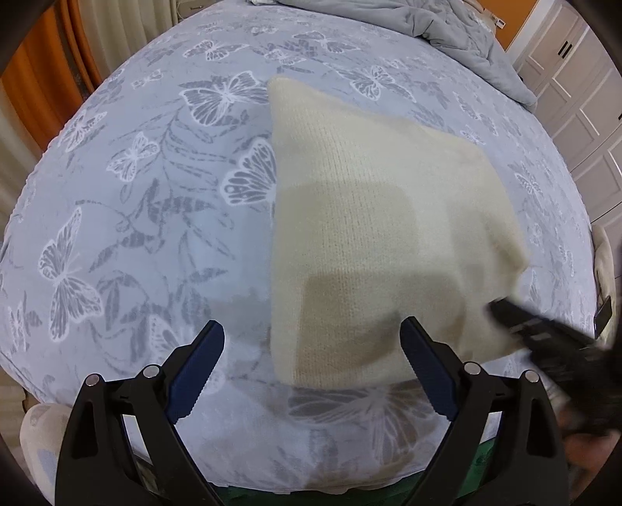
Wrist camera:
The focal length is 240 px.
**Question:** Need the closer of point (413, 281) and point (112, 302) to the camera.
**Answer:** Point (413, 281) is nearer the lens.

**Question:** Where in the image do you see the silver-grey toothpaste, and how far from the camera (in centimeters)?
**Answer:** There isn't a silver-grey toothpaste in this view.

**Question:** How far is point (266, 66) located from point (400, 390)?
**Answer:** Around 46.1 centimetres.

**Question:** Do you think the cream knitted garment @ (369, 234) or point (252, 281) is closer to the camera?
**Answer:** The cream knitted garment @ (369, 234) is closer.

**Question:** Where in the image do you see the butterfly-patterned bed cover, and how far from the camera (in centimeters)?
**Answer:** (136, 217), 17.8 centimetres

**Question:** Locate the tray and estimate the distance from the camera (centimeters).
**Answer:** This photo doesn't show any tray.

